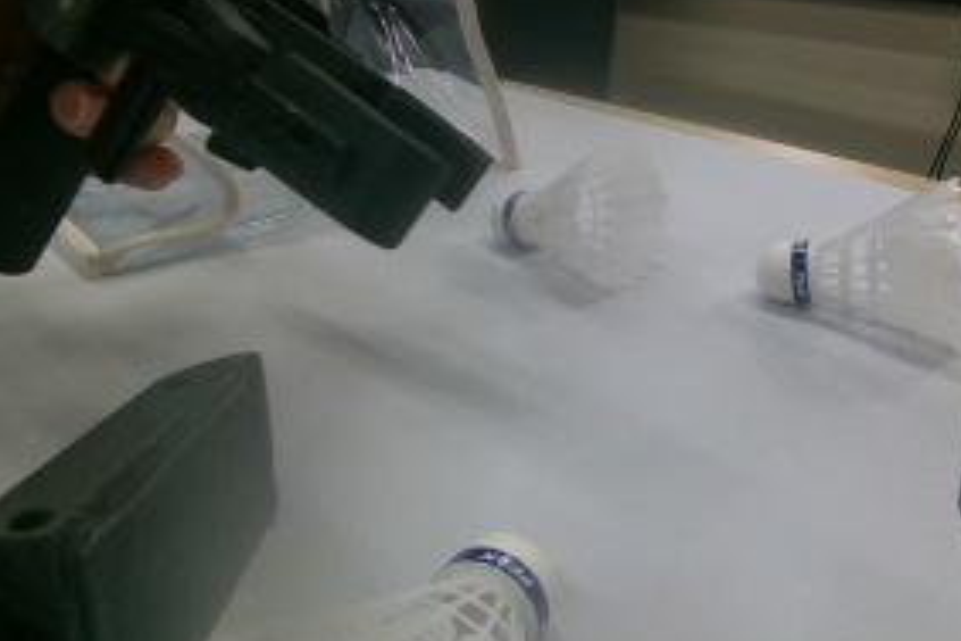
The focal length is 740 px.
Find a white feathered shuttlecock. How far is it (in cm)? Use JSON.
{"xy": [880, 274], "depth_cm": 27.5}
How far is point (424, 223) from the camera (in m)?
0.381
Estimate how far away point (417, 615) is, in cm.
12.0
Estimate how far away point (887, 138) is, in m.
1.481
